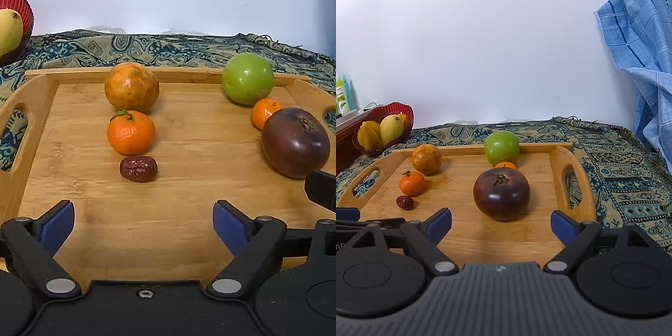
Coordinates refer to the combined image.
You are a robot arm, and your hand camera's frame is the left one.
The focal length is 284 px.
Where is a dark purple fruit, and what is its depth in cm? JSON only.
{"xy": [295, 142], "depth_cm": 20.4}
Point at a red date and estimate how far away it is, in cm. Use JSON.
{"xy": [138, 169], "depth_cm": 21.0}
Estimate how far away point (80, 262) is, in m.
0.166
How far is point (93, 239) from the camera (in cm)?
17.9
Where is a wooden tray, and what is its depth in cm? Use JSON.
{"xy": [185, 227], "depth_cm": 19.0}
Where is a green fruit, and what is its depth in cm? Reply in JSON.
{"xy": [247, 79], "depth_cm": 28.1}
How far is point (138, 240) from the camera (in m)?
0.181
